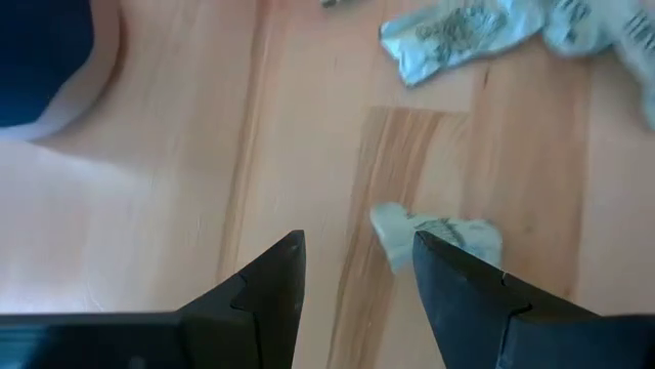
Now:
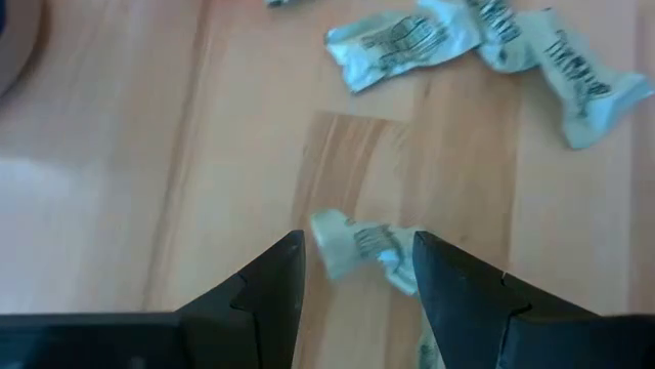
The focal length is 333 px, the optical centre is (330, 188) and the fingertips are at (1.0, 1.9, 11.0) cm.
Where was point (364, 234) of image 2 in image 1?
[424, 227]
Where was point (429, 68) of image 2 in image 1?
[488, 55]
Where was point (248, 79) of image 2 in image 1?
[304, 78]
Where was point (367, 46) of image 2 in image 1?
[423, 37]
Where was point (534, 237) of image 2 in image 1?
[609, 228]
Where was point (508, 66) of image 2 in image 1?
[577, 47]
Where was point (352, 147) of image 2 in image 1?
[409, 140]
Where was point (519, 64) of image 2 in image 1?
[590, 44]
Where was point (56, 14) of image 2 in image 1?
[132, 32]
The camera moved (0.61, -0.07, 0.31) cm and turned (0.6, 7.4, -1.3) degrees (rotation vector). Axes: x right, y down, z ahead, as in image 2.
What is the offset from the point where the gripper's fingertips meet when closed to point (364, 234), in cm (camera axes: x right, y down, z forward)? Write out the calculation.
Match in image 1: (424, 227)
Lens distortion: small
Without the rotation = (424, 227) rotated by (-0.6, -7.4, 1.3) degrees = (378, 231)
Parallax in x = 378 - 364 = 14 px
Pixels from centre = 378 - 330 = 48 px
Depth = (focal length * move right - pixels from centre * move ahead) / parallax = (333 * 0.61 - 48 * 0.31) / 14 = (203.13 - 14.88) / 14 = 188.25 / 14 = 13.4 cm
Right of the camera = (x - centre x) * depth / focal length = (364 - 330) * 13.4 / 333 = 1.4 cm
Down from the camera = (y - centre y) * depth / focal length = (234 - 188) * 13.4 / 333 = 1.9 cm
From the fingertips = (right, down, depth) - fingertips = (1.4, 1.9, 13.4) - (1.0, 1.9, 11.0) = (0.4, 0.0, 2.4) cm
Between the fingers? no
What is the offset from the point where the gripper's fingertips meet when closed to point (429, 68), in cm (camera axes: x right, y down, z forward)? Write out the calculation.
Match in image 1: (488, 55)
Lens distortion: small, but there's too little parallax to triangulate reliably
Estimated depth: about 14.2 cm
Right of the camera = (x - centre x) * depth / focal length = (429 - 330) * 14.2 / 333 = 4.2 cm
Down from the camera = (y - centre y) * depth / focal length = (68 - 188) * 14.2 / 333 = -5.1 cm
From the fingertips = (right, down, depth) - fingertips = (4.2, -5.1, 14.2) - (1.0, 1.9, 11.0) = (3.2, -7.0, 3.2) cm
Between the fingers? no
